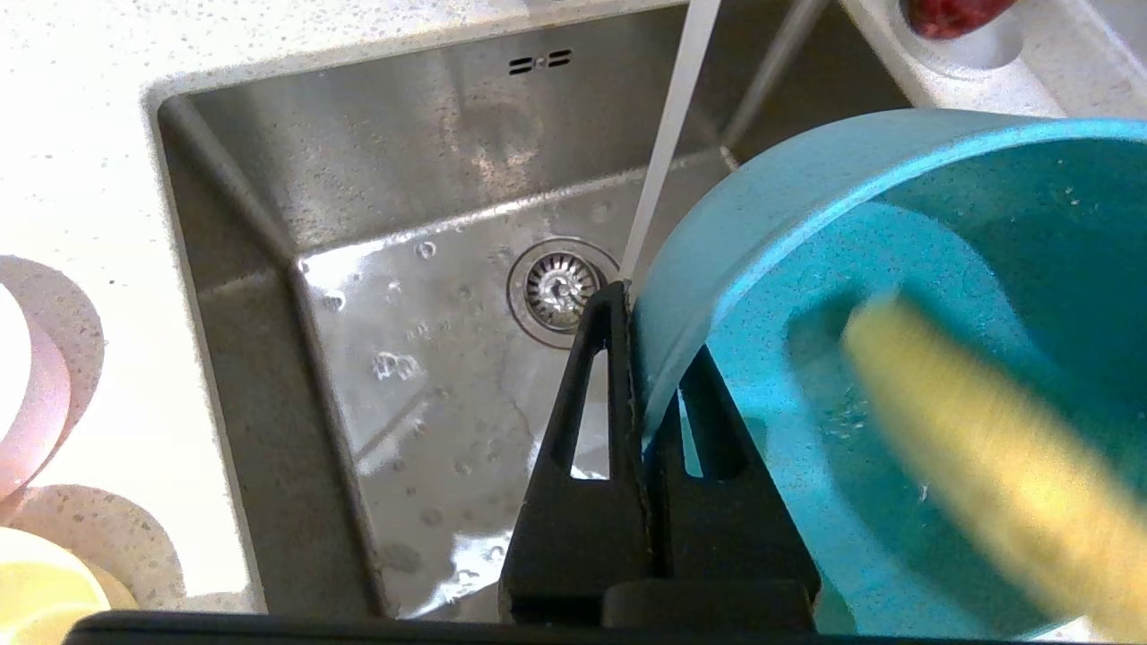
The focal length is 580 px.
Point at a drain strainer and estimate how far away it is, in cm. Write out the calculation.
Position in the image: (563, 270)
Edge pixels: (525, 331), (583, 242)
Size in pixels = √((583 − 525)² + (331 − 242)²) = 106 px
Physical size ≈ 10.9 cm
Distance = focal length × physical size / size in pixels = 580 × 10.9 / 106 = 59.6 cm
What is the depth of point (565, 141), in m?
0.523
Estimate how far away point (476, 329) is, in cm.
54.4
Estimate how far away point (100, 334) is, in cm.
28.7
